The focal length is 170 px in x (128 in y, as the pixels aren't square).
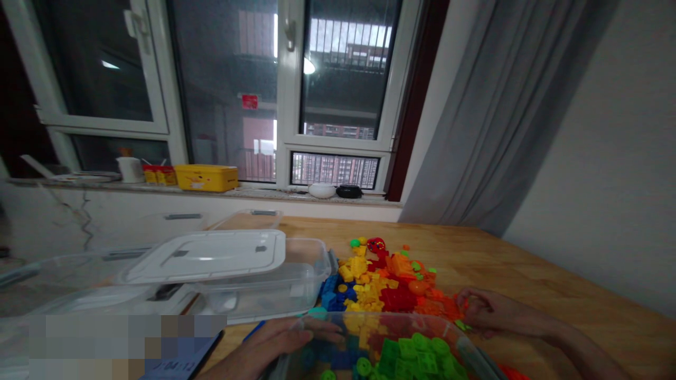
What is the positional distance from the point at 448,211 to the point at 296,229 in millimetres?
764

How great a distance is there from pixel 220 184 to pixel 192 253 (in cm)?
60.0

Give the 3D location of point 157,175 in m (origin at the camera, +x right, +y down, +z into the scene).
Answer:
(-0.906, -0.102, 0.827)

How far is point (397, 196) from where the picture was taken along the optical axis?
2.907 ft

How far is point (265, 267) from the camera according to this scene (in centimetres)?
32.1

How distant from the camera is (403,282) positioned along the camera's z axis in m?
0.42

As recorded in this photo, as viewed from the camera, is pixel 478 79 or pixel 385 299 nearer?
pixel 385 299

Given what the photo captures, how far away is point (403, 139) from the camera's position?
2.648ft

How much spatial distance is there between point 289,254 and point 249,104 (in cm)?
95.5

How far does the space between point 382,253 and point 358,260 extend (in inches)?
5.69

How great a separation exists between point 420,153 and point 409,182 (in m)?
0.19

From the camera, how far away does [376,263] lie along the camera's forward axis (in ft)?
1.70

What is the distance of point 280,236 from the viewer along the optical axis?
434 mm

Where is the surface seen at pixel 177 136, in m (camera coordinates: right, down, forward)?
(-0.847, -0.372, 0.865)

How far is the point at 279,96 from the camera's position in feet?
2.73

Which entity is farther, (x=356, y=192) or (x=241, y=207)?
(x=356, y=192)

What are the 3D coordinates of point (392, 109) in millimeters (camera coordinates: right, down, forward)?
(252, -551, 860)

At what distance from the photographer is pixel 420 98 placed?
0.74 m

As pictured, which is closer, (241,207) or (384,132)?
(241,207)

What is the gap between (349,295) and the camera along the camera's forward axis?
1.213ft

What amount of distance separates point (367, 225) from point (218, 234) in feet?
2.04
